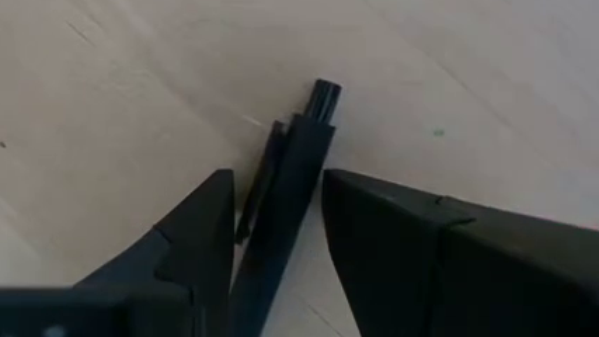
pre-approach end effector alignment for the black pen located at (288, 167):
0.1 centimetres right; 0.5 centimetres up
